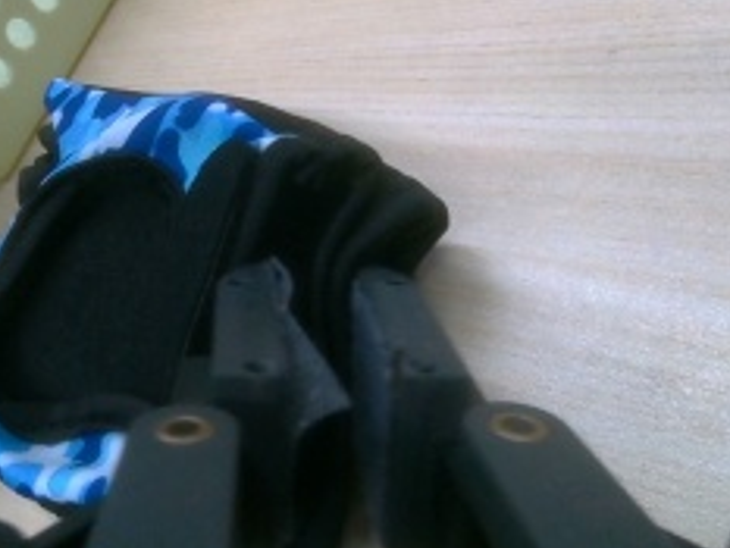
**Question:** Of the spot at pixel (205, 4) and the spot at pixel (562, 302), which lies nearer to the camera?
**Answer:** the spot at pixel (562, 302)

**Question:** Distance from the spot at pixel (76, 496) to the spot at pixel (26, 386), in mm?
**Answer:** 25 mm

**Question:** Is the spot at pixel (89, 139) at less than 70 mm from the camera? Answer yes or no.
**Answer:** no

